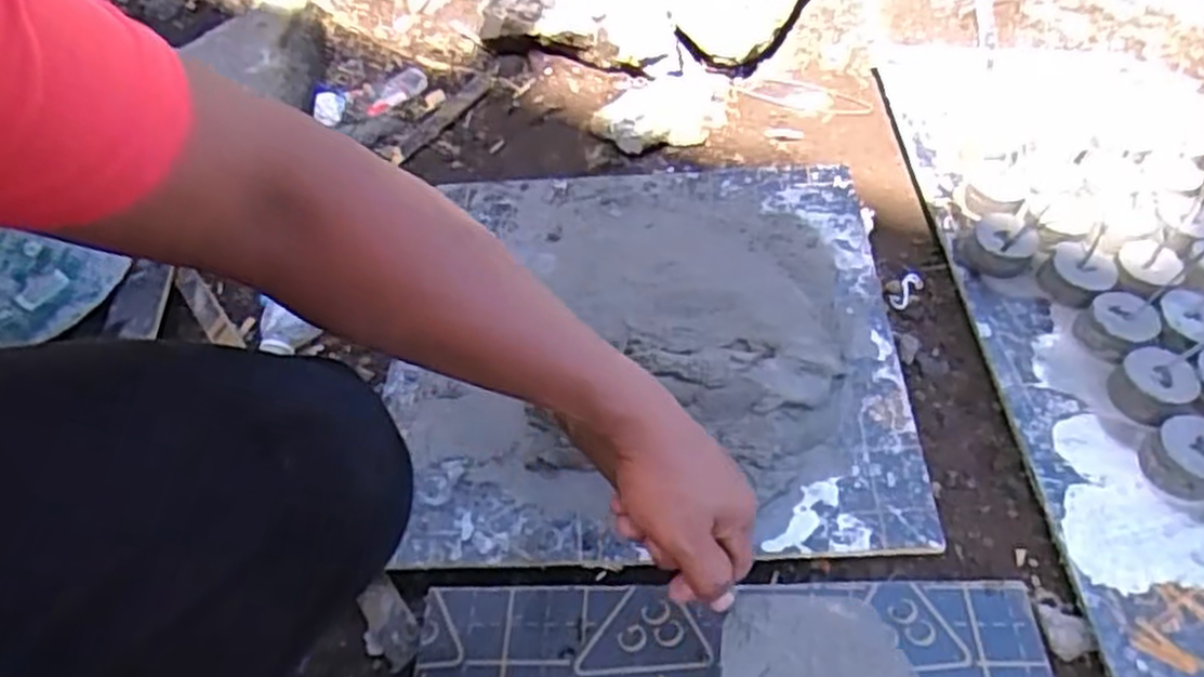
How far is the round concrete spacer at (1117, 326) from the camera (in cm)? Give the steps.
Endpoints: (1072, 326), (1161, 326)
Actual span ~ 7.4 cm
Span in the image = 1161 - 1072 = 89 px
Focal length ~ 850 px
Distance = focal length * actual span / span in the image = 850 * 7.4 / 89 = 70.7 cm
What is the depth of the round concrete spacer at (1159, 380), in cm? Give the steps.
Endpoints: (1181, 357), (1125, 416)
Actual span ~ 6.3 cm
Span in the image = sqrt((1181 - 1125)**2 + (416 - 357)**2) = 81 px
Distance = focal length * actual span / span in the image = 850 * 6.3 / 81 = 66.1 cm
